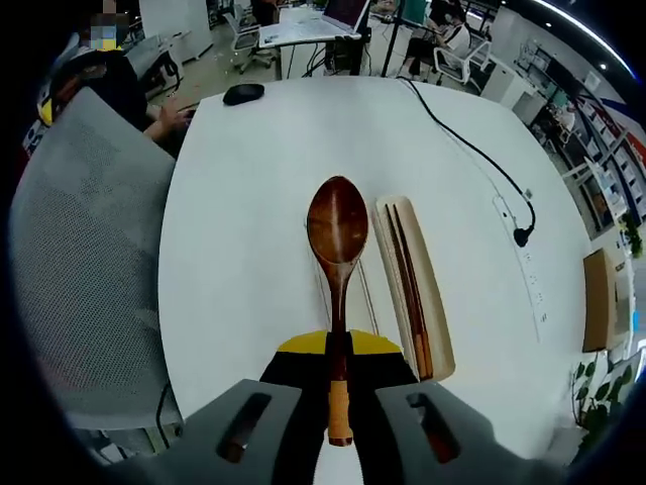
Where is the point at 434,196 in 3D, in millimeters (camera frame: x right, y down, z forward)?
(160, -62, 307)

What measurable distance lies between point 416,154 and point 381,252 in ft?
0.682

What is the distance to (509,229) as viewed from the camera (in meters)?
0.295

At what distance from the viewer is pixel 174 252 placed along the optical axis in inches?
9.42

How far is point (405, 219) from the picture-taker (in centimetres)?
26.8

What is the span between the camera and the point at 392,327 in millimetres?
222

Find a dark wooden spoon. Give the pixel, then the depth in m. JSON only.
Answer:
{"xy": [337, 227], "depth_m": 0.137}

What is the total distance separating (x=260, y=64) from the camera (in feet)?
6.816

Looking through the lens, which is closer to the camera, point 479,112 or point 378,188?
point 378,188

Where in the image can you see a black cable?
(475, 149)

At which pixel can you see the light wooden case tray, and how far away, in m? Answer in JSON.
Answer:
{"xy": [432, 303], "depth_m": 0.224}

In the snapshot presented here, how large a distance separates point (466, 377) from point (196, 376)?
1.131 ft

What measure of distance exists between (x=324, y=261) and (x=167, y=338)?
24.8 centimetres

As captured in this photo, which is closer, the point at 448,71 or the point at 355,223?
the point at 355,223

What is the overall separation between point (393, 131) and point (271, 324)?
38.2 cm

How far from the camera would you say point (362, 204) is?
142 mm

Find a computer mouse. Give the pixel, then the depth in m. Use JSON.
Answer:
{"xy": [243, 94], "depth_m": 0.373}

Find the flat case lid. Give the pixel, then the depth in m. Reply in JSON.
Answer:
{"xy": [366, 301], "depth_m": 0.234}

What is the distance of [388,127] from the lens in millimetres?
370

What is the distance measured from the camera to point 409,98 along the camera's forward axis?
0.441 meters

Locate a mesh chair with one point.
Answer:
[71, 253]

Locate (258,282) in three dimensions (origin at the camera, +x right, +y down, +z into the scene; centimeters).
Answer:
(-8.7, 5.5, 23.5)

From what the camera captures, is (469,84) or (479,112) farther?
(469,84)
